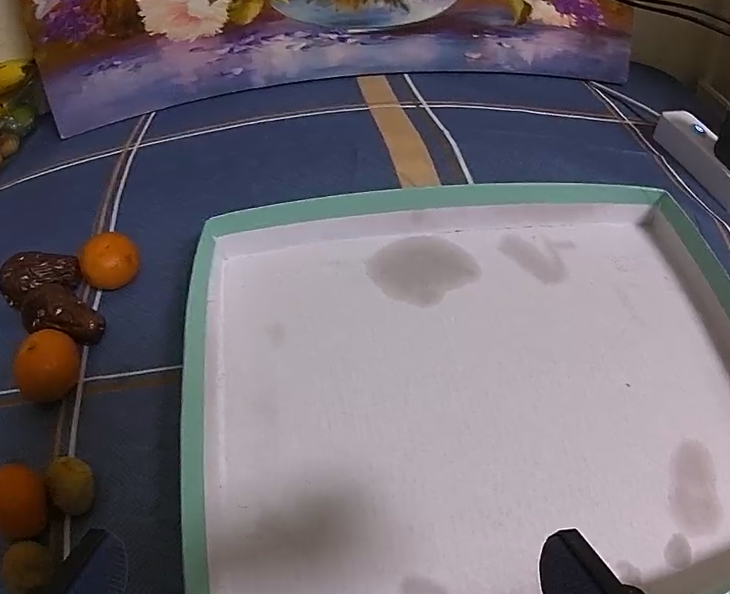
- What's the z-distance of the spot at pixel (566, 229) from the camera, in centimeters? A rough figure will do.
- Approximately 28 cm.
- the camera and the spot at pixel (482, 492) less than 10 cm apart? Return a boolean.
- false
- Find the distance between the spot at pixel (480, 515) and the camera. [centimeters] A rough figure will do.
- About 17 cm from the camera.
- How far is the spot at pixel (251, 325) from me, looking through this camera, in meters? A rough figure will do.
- The depth is 0.24 m.
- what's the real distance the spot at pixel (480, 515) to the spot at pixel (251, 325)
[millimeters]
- ~140 mm
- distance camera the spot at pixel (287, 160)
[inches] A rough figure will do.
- Estimated at 13 in.
